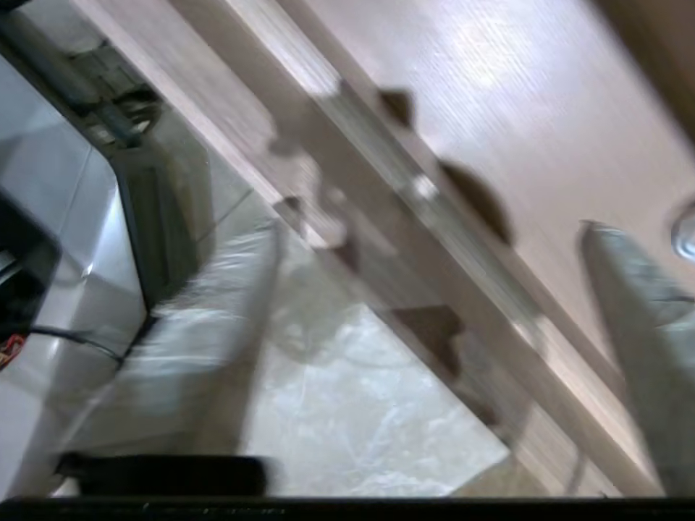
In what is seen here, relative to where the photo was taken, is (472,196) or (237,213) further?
(237,213)

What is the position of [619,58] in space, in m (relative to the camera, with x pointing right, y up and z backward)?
(0.173, 0.129, -0.282)

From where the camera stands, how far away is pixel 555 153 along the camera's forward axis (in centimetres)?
29.9

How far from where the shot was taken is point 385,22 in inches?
11.31

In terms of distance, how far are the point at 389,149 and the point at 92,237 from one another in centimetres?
26.8

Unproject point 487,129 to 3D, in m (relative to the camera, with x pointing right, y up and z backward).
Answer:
(0.091, 0.086, -0.298)

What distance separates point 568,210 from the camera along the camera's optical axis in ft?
1.014

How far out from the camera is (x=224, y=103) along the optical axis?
0.297 m

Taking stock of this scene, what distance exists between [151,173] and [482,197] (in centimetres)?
31.2

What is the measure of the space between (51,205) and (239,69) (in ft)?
0.720

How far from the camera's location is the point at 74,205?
406mm

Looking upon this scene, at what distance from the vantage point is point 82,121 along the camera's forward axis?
0.409 m

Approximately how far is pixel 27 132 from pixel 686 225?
50.1cm

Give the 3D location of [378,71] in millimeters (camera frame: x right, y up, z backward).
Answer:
(20, 121, -298)

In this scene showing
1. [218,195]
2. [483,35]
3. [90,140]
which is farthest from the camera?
[218,195]

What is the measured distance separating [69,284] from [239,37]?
0.894 ft

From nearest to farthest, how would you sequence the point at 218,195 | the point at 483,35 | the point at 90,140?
1. the point at 483,35
2. the point at 90,140
3. the point at 218,195

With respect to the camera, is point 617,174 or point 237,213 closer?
point 617,174

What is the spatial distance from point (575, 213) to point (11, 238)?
1.523ft

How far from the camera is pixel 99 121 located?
0.433m

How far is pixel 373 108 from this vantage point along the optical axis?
30.4 cm

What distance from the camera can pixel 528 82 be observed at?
11.29 inches
